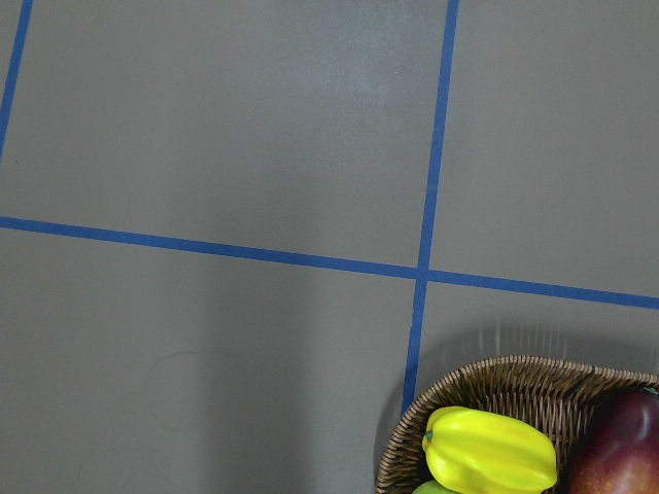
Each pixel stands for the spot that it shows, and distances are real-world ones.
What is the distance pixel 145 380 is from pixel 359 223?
23.5 cm

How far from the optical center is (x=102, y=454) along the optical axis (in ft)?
1.359

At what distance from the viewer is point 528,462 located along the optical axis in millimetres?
347

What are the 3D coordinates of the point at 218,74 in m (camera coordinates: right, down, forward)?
(-0.103, -0.158, 0.440)

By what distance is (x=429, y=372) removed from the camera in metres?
0.415

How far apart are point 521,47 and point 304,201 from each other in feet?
0.803

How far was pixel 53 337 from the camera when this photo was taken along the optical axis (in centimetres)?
42.3

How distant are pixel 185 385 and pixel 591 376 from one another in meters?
0.335

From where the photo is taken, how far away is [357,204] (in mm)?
427

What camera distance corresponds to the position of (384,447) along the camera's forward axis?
411mm

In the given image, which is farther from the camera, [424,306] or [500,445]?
[424,306]

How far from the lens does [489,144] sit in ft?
1.409

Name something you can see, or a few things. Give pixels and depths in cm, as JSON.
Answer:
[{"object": "basket", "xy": [484, 375], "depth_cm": 38.1}]

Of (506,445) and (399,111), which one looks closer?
(506,445)

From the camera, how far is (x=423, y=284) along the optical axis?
1.380 ft

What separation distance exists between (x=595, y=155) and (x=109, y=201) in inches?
17.37

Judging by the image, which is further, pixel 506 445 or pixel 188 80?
pixel 188 80

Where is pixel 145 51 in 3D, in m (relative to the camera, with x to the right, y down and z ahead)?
(-0.172, -0.181, 0.443)
